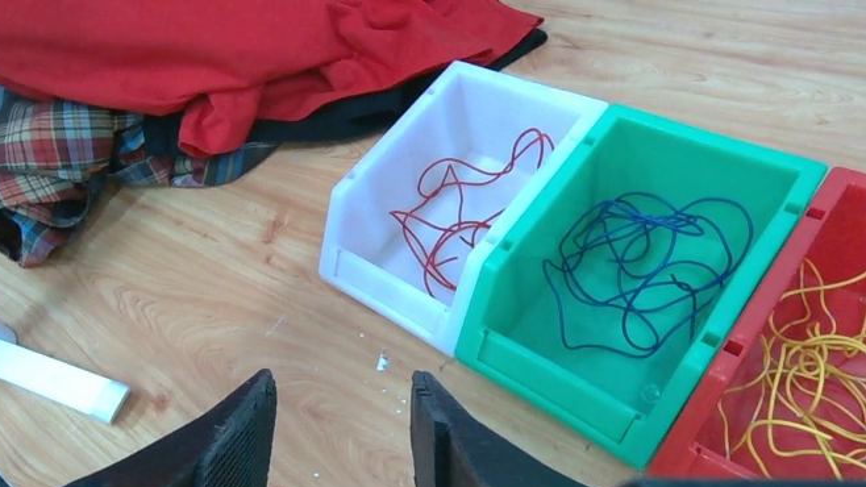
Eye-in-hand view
<question>What's the end-to-end length of the green plastic tray?
A) 0.10 m
B) 0.18 m</question>
<answer>B</answer>
<question>What's the distance between the green plastic tray at (611, 170) and the white bin at (467, 119)?
A) 0.12 m
B) 0.18 m</question>
<answer>A</answer>
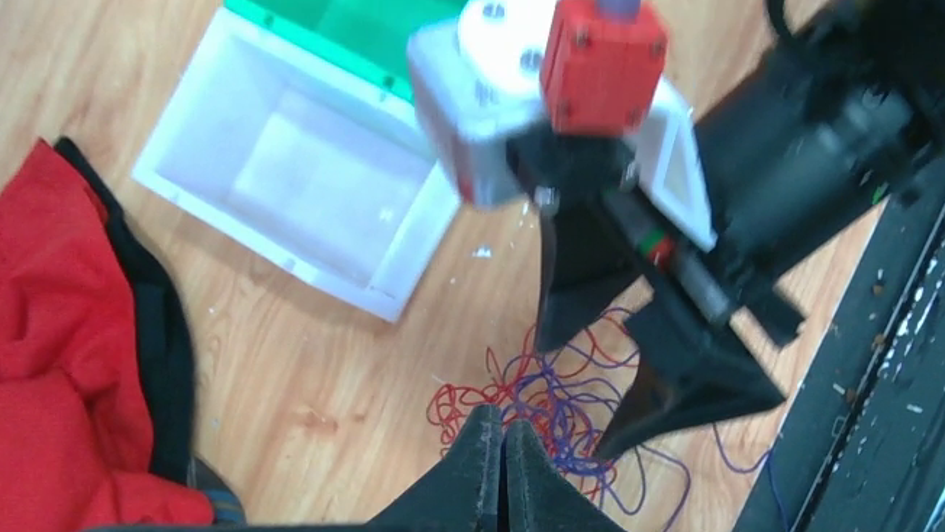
<question>What's the end-to-end length of the white box at (289, 154)?
A) 0.19 m
B) 0.11 m</question>
<answer>A</answer>
<question>What's the distance between the green box at (352, 31) and the white box at (289, 154)?
A) 0.10 m
B) 0.02 m
C) 0.05 m
D) 0.21 m</question>
<answer>A</answer>
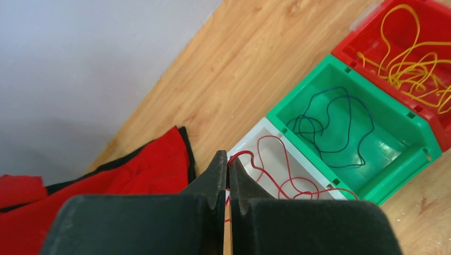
<question>What's the end-to-end length of the green plastic bin at (400, 149)?
A) 0.18 m
B) 0.25 m</question>
<answer>A</answer>
<question>What's the distance between the red plastic bin at (364, 41) and the green plastic bin at (400, 149)?
A) 0.16 m
B) 0.33 m</question>
<answer>A</answer>
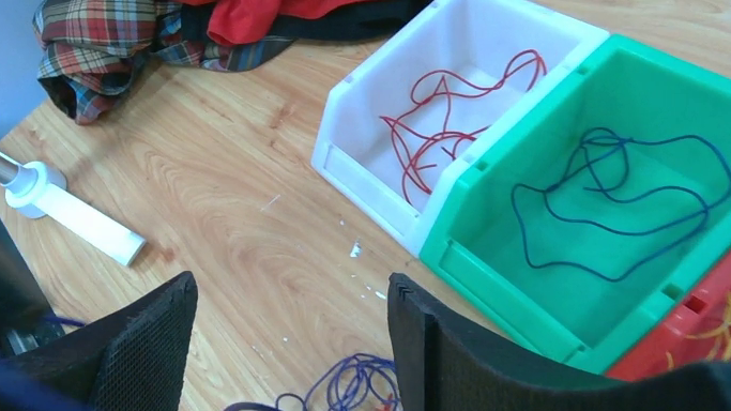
<question>What's the distance between the green plastic bin at (578, 317) and the white bin at (481, 24)?
A) 0.13 m
B) 0.04 m
C) 0.23 m
D) 0.07 m</question>
<answer>C</answer>
